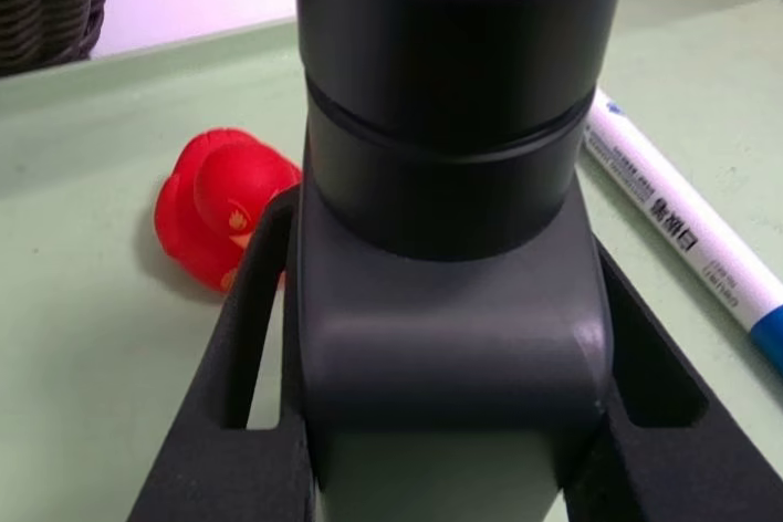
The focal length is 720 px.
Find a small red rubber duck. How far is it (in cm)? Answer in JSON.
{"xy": [231, 175], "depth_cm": 18.1}
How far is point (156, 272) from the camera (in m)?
0.206
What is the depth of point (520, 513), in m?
0.096
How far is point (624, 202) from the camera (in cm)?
24.0
